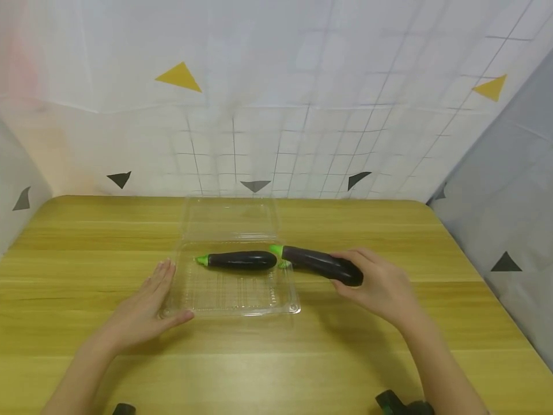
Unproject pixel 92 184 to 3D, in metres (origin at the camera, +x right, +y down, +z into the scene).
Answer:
(-0.445, -0.061, 0.624)

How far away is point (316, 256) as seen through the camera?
44.9 centimetres

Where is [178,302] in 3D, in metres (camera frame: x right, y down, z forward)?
(-0.183, 0.195, 0.492)

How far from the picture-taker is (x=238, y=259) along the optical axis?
573 mm

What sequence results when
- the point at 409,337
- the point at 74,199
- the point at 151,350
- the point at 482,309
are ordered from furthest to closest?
the point at 74,199 > the point at 482,309 > the point at 151,350 > the point at 409,337

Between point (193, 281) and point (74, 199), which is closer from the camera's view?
point (193, 281)

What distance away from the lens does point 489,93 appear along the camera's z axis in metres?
0.566

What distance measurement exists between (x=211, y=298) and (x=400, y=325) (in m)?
0.314

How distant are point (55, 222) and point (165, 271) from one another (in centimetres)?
34.9

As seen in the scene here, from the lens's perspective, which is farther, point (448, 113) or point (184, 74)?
point (448, 113)

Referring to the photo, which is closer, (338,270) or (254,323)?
(338,270)

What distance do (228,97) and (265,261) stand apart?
1.197ft

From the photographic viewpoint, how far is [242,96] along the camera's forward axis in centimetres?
49.5

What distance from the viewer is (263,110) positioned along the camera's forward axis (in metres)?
0.527

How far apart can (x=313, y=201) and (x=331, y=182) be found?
0.246ft

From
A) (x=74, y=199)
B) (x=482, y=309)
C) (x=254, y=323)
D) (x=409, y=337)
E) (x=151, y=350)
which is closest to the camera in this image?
(x=409, y=337)

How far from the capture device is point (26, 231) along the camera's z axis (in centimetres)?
56.3

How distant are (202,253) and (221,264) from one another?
51mm

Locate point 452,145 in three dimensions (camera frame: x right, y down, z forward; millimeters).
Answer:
(397, -154, 660)

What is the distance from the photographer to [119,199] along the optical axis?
2.211 ft

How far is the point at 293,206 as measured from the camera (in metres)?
0.714

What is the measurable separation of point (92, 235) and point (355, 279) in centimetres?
55.5

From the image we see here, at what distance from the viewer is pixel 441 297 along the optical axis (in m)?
0.564
